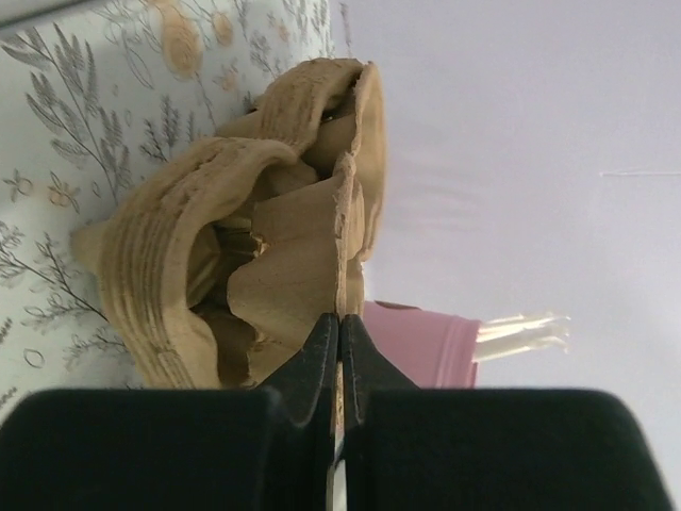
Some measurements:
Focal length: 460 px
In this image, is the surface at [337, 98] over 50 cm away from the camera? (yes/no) no
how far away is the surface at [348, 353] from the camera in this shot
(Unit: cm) approx. 10.6 cm
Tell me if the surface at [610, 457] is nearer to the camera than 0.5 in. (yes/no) no
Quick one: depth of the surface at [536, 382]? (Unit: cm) approx. 62.3 cm
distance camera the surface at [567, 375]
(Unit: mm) approx. 592 mm
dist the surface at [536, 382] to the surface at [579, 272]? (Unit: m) approx. 0.213 m
